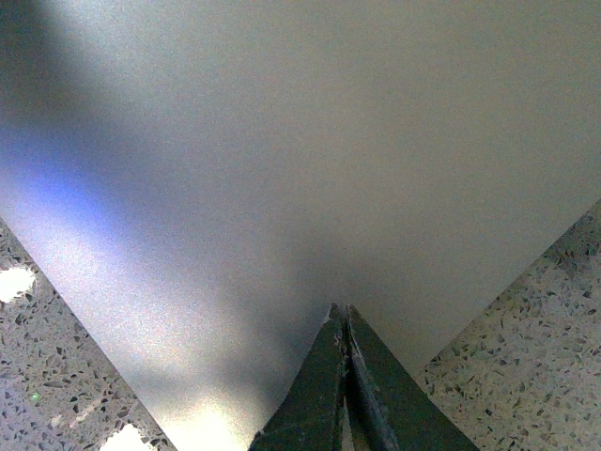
In the real scene, the spot at (353, 321) and the spot at (502, 299) are separated by 67 mm, point to point.
For the spot at (353, 321) versus the spot at (359, 85), the deeper object is the spot at (359, 85).
The segment joining the spot at (359, 85) and the spot at (121, 286) has a length of 96 mm.
The spot at (121, 286) has a depth from the camera of 109 mm.
Along the camera's viewing axis, the spot at (113, 164) is 112 mm out.
